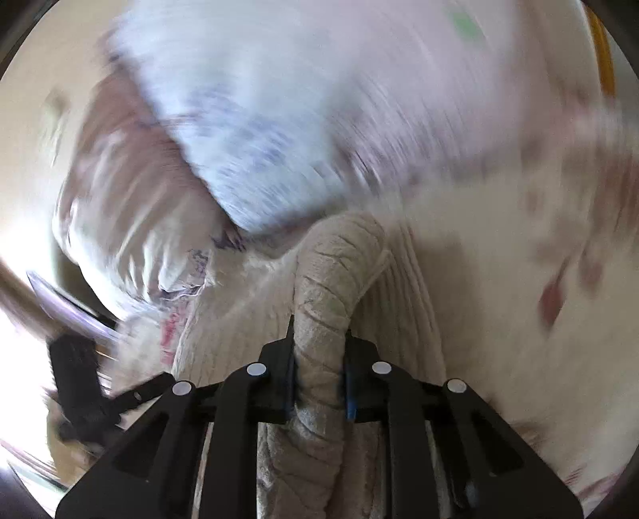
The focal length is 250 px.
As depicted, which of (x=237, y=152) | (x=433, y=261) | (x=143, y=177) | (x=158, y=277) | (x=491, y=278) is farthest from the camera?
(x=158, y=277)

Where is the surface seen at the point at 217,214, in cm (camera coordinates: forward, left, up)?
(29.0, 13.1, 6.2)

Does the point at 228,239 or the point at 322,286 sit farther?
the point at 228,239

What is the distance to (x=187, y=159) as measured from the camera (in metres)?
0.233

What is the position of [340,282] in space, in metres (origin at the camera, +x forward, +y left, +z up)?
(0.102, -0.009, -0.008)

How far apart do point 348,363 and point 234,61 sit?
8.39 inches

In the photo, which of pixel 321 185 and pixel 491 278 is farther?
pixel 321 185

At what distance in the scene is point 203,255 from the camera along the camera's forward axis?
11.46 inches

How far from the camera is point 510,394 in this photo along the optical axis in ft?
0.287

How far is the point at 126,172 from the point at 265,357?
12.03 inches

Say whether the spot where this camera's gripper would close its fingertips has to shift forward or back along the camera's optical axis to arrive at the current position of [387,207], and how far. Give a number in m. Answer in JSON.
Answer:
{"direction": "forward", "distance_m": 0.081}

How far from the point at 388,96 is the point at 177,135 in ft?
0.716

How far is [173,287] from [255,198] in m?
0.194

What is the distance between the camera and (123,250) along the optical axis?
0.921ft

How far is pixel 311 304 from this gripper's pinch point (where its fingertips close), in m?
0.037

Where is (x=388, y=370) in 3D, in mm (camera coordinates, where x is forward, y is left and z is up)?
(77, -24, -37)

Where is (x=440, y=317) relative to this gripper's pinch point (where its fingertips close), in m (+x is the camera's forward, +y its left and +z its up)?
(0.005, -0.072, 0.004)

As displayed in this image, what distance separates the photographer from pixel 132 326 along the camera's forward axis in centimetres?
47.3

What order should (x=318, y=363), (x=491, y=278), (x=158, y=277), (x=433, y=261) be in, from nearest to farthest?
(x=318, y=363), (x=491, y=278), (x=433, y=261), (x=158, y=277)

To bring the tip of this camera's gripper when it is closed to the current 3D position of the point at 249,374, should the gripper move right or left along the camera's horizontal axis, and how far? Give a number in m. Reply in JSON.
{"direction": "left", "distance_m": 0.025}

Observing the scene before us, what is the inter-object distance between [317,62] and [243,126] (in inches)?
3.30

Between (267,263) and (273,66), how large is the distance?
174 mm

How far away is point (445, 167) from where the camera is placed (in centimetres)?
18.6

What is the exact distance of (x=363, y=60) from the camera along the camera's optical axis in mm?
122

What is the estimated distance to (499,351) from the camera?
10.3 cm

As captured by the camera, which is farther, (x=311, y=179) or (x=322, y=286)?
(x=311, y=179)

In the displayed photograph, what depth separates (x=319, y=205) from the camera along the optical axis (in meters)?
0.239
